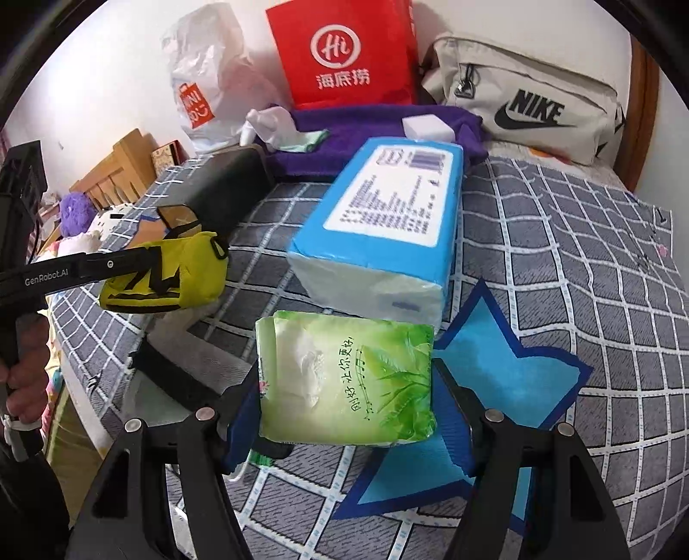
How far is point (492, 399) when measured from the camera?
4.87 inches

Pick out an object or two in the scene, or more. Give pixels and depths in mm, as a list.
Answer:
- purple towel (379, 125): 370 mm
- pouch (164, 276): 155 mm
- checked bedspread (560, 241): 176 mm
- blue star (508, 371): 131 mm

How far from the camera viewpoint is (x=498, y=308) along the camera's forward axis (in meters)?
0.160

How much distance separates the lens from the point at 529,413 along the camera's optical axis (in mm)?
111

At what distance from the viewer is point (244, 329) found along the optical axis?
0.597 ft

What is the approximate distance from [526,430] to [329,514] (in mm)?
106

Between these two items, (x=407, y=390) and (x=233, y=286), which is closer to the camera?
(x=407, y=390)

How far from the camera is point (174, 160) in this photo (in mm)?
683

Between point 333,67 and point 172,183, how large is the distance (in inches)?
14.57

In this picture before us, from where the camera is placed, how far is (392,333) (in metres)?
0.108

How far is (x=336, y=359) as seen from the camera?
0.101m

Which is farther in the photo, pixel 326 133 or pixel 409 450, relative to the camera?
pixel 326 133

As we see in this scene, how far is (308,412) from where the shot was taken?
0.093m

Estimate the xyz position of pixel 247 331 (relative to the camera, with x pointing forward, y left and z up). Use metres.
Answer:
(0.180, 0.074, -0.027)

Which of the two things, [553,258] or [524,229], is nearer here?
[553,258]

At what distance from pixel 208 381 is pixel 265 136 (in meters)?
0.344

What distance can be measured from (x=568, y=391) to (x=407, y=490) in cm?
10.8

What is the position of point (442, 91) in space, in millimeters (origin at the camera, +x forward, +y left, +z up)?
(323, -152, 332)
